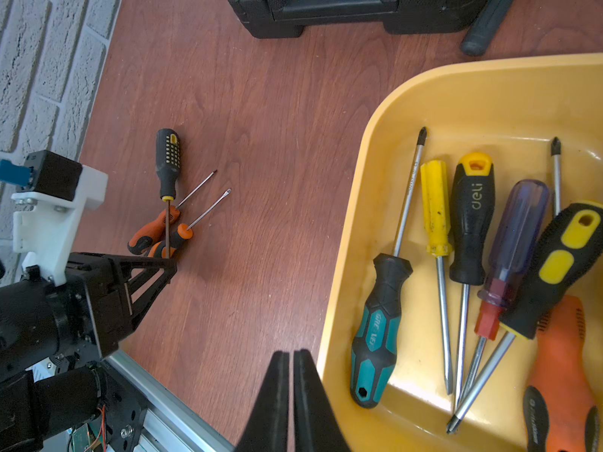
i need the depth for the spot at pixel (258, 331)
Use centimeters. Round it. 26 centimeters, roughly.
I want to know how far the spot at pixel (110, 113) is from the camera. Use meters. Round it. Its depth is about 0.42 meters.
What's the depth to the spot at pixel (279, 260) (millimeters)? Depth: 262 millimeters.
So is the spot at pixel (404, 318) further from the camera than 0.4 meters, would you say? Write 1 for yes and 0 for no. 0
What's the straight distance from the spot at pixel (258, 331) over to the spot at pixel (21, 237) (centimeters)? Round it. The distance is about 20 centimeters.
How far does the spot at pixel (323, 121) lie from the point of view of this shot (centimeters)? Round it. Maybe 26 centimeters.
